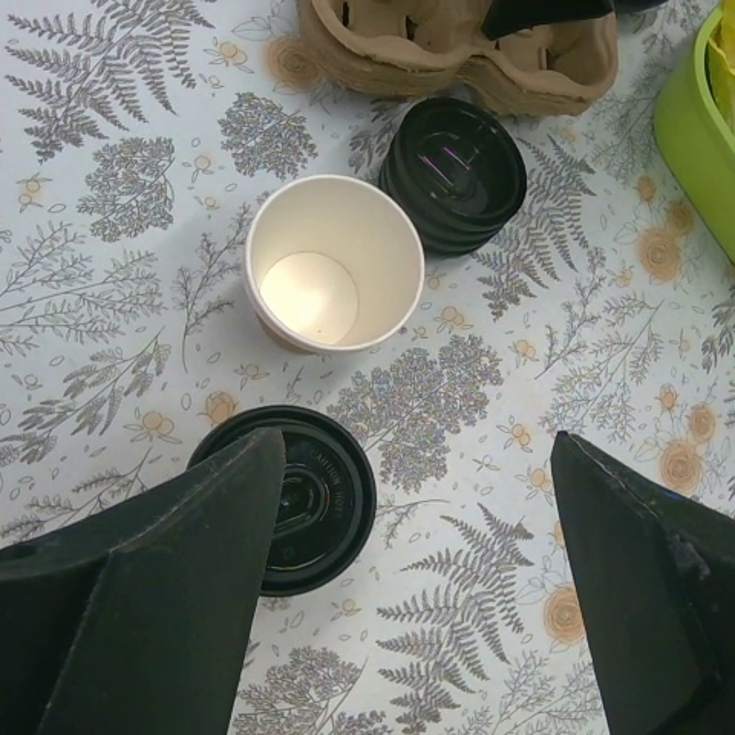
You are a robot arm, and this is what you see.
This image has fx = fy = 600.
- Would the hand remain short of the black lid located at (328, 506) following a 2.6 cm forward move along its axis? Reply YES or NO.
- YES
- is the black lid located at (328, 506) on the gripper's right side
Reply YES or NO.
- NO
